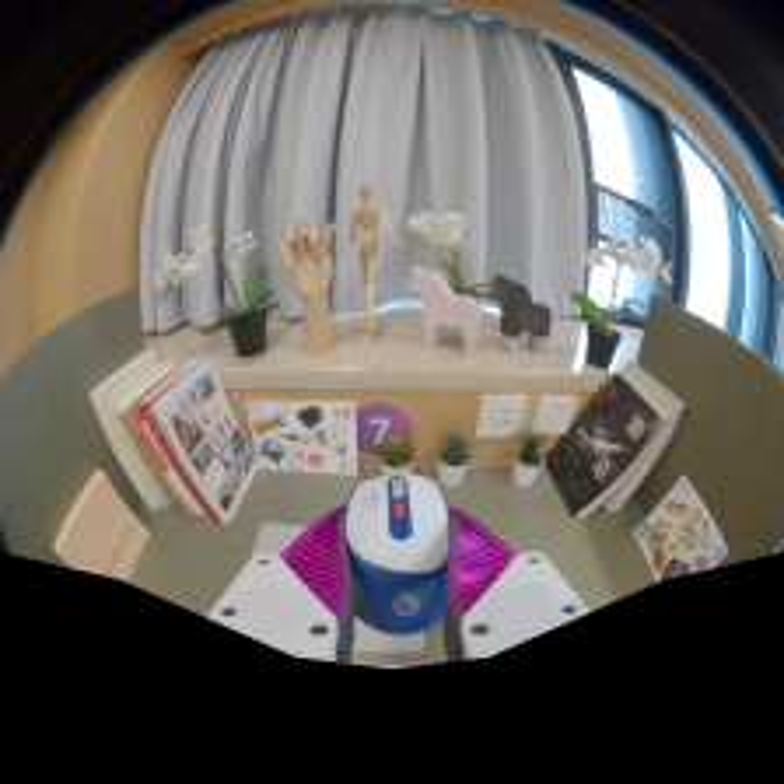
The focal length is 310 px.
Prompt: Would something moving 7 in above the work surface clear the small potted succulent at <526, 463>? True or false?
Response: True.

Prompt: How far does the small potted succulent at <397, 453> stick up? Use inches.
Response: 3.6 in.

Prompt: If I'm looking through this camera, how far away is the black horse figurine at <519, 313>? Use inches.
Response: 20.9 in.

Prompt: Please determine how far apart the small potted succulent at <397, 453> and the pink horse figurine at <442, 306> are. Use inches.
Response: 11.0 in.

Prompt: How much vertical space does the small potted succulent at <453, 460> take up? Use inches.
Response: 3.7 in.

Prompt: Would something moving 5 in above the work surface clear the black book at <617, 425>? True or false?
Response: False.

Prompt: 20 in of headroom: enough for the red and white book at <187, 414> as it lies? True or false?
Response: True.

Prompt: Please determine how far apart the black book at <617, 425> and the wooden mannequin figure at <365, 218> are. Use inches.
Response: 24.5 in.

